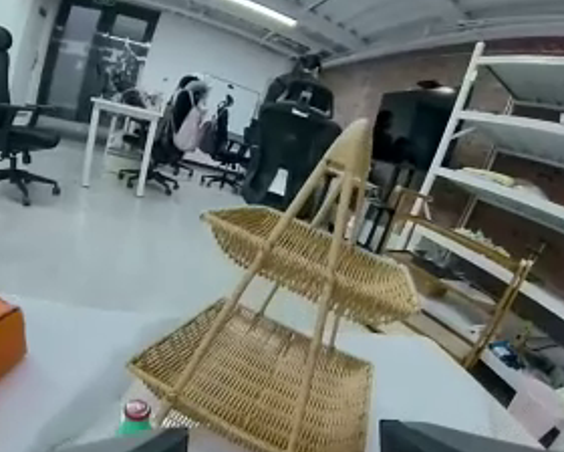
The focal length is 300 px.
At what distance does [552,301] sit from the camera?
3.727ft

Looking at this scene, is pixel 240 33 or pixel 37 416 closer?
pixel 37 416

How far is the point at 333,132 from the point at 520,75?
1363 mm

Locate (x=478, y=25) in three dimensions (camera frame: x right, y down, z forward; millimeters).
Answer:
(1827, -1974, 2395)

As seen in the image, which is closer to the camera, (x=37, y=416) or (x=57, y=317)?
(x=37, y=416)

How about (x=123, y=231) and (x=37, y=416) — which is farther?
(x=123, y=231)

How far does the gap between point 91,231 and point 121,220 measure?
12.73 inches

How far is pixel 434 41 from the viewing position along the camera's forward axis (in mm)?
2900

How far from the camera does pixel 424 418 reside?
397 millimetres

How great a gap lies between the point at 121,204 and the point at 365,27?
3.991 meters

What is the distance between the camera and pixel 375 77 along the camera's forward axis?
12.781ft

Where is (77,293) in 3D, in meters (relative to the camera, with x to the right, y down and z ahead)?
(-0.839, 0.253, 1.087)

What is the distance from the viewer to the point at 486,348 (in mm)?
1349

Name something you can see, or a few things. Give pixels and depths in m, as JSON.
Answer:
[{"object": "basket", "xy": [258, 386], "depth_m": 0.344}]

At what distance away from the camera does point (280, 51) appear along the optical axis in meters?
4.994

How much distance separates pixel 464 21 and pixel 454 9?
0.246 metres

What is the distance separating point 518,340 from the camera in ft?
4.920

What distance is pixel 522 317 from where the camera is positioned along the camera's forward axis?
1.687 metres
